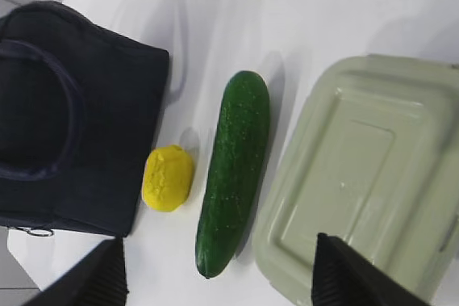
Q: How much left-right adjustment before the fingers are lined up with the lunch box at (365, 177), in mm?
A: right: 77
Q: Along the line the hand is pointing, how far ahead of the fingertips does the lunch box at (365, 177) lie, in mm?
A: 82
